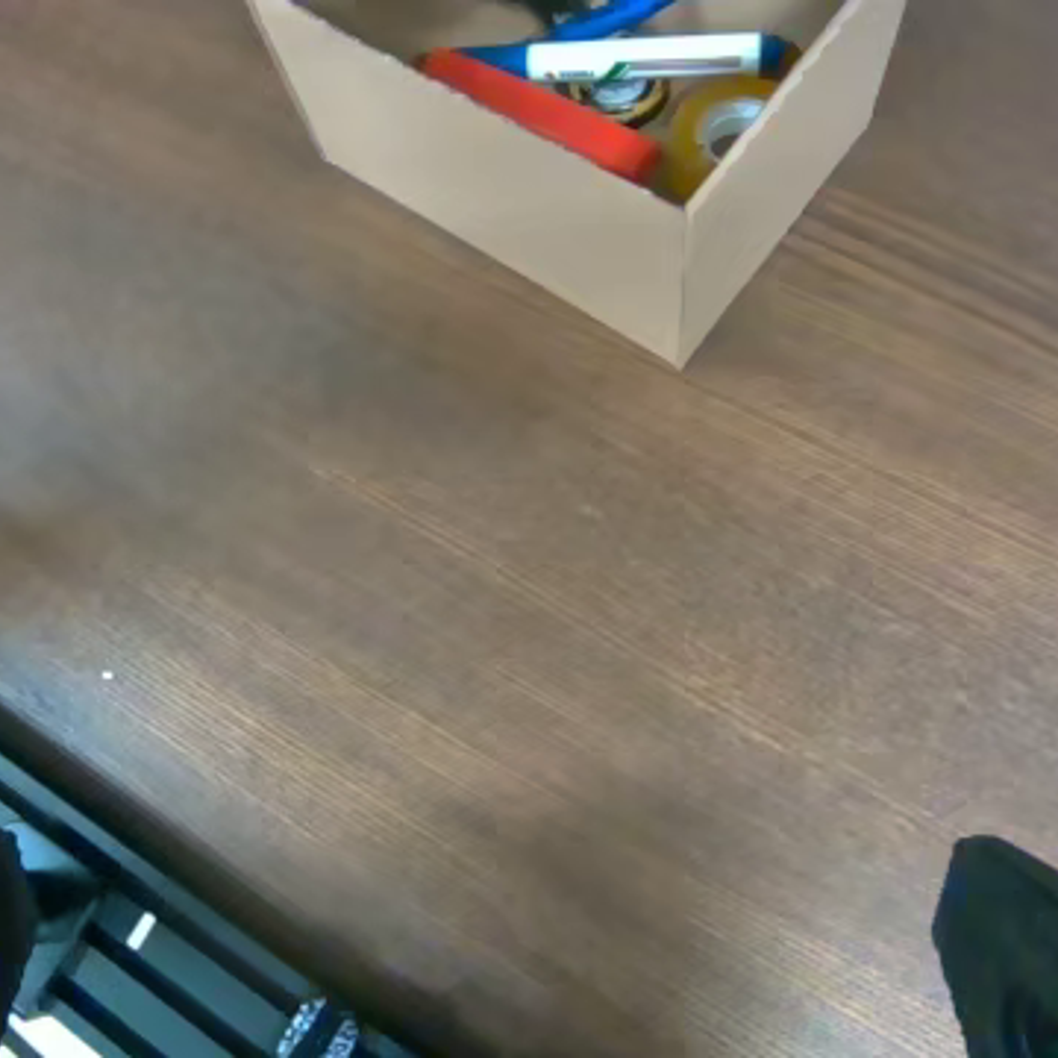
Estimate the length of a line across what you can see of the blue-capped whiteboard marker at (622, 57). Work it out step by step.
Actual size ≈ 12.1 cm
Edge pixels: (486, 62), (786, 53)
Size in the image = √((786 − 486)² + (62 − 53)²) = 300 px
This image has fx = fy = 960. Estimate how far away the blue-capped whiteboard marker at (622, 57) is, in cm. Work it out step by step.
Distance from the camera = focal length × actual size ÷ size in the image = 960 × 12.1 ÷ 300 = 38.7 cm
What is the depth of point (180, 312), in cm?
42.3
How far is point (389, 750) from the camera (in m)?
0.350
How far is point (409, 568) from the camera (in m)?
0.369
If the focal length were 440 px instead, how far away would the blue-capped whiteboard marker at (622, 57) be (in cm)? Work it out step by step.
Distance from the camera = focal length × actual size ÷ size in the image = 440 × 12.1 ÷ 300 = 17.7 cm
